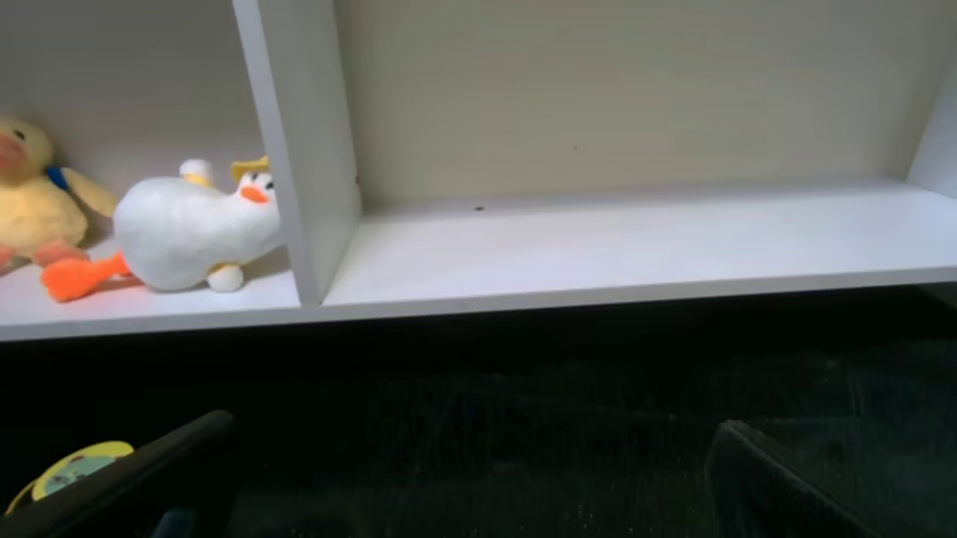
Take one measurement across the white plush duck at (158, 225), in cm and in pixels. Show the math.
Actual span ~ 7.6 cm
Edge pixels: (156, 179), (163, 291)
Span in the image = sqrt((163 - 156)**2 + (291 - 179)**2) = 112 px
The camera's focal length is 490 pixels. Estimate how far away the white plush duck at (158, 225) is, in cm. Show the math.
Distance = focal length * actual span / span in the image = 490 * 7.6 / 112 = 33.2 cm
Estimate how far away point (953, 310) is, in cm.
43.2
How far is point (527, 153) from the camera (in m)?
0.47
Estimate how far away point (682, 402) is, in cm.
34.6
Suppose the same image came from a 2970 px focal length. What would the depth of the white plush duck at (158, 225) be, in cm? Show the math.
Distance = focal length * actual span / span in the image = 2970 * 7.6 / 112 = 201.5 cm
